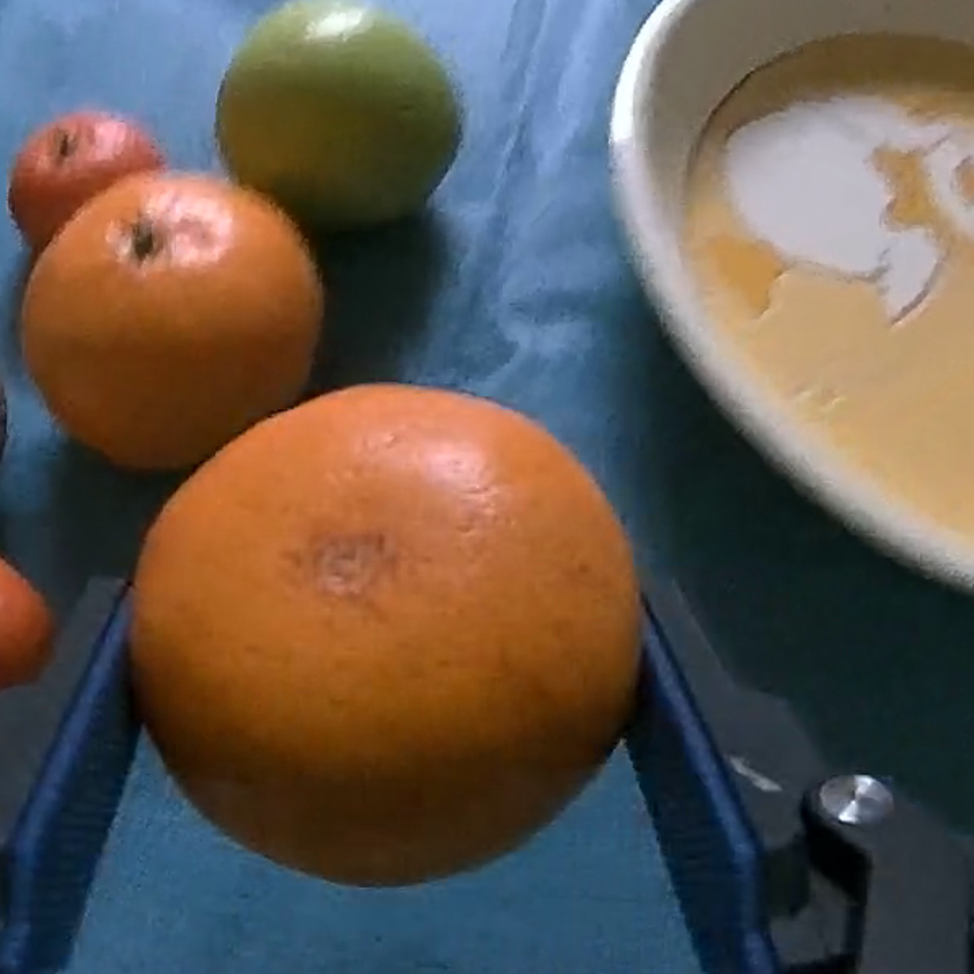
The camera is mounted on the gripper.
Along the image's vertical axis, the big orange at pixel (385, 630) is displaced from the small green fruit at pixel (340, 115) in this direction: down.
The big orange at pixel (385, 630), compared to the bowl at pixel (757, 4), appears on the left side in the image.
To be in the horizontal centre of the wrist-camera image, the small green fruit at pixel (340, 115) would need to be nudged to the right.
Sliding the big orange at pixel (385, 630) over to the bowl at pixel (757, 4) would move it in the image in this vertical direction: up.
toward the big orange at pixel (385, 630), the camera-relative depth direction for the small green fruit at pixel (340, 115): closer
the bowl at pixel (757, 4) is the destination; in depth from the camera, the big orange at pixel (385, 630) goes farther
